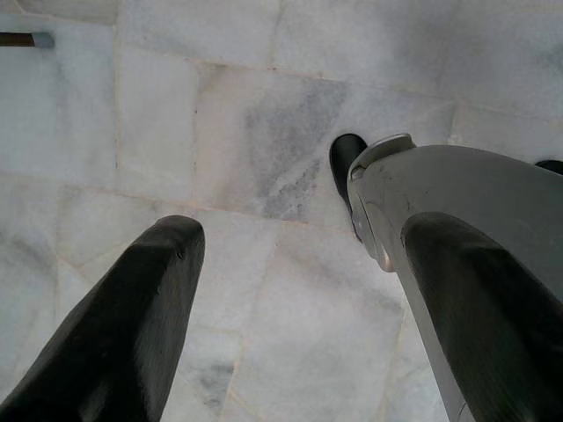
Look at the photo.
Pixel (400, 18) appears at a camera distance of 55.5 centimetres.
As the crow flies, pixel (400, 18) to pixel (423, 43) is 5.4 centimetres.
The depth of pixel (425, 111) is 57.6 centimetres.
